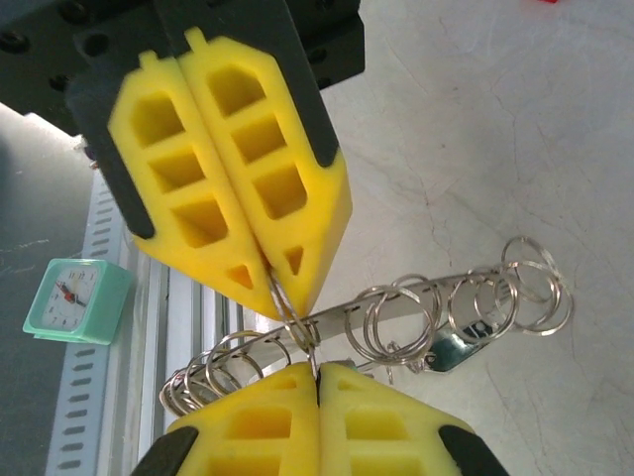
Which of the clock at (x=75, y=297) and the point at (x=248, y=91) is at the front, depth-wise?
The point at (x=248, y=91).
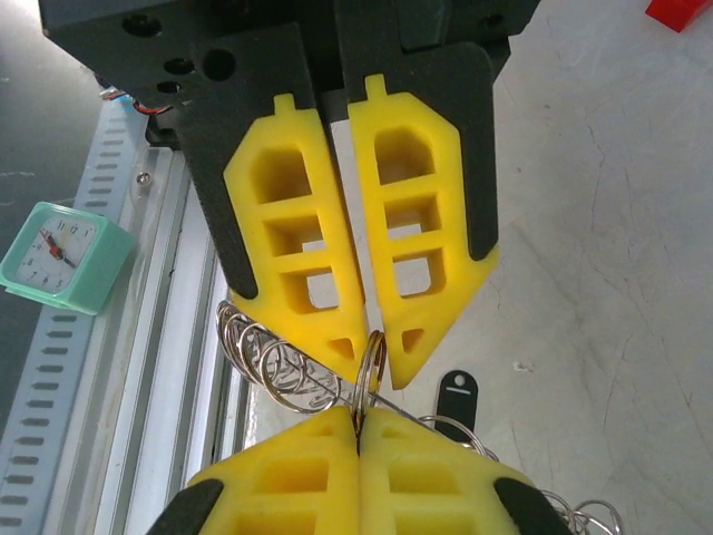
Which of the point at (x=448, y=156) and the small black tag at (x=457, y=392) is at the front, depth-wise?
The point at (x=448, y=156).
